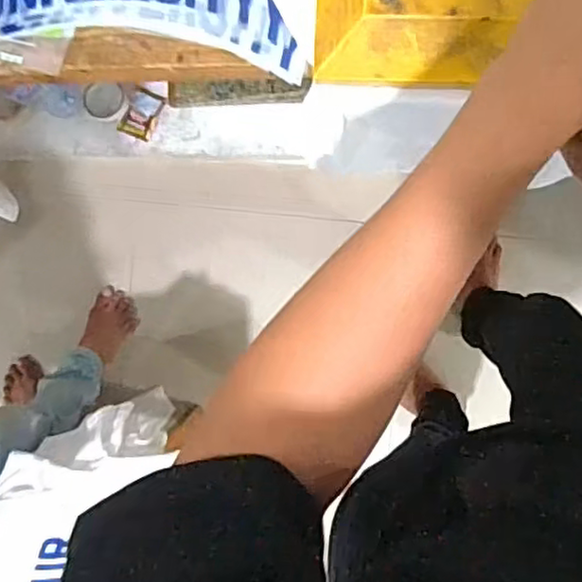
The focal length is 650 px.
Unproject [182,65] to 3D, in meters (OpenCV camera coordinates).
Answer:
(-0.109, -0.233, 0.653)

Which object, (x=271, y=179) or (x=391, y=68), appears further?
(x=271, y=179)

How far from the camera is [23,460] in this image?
3.174 ft

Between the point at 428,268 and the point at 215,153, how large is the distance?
1.148 metres

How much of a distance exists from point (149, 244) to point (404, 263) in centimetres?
121.8

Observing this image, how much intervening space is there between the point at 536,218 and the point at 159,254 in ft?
2.705

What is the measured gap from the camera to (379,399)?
32.9 centimetres

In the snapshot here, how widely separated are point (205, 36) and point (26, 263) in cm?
98.8

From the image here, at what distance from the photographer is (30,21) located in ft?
2.184

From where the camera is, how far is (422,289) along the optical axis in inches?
11.88

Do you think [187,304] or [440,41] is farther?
[187,304]

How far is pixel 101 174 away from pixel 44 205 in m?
0.148

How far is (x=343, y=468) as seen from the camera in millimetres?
337

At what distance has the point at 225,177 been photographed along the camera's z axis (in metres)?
1.397

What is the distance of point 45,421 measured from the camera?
44.21 inches

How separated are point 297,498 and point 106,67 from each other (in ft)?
1.688

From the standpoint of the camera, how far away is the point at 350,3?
44.0 centimetres

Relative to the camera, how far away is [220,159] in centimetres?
138.5

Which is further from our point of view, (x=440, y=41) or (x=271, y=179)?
(x=271, y=179)

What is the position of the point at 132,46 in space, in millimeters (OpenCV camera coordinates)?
(-160, -252, 656)

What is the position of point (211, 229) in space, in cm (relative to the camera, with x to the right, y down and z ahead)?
(-16.9, -14.2, 143.1)
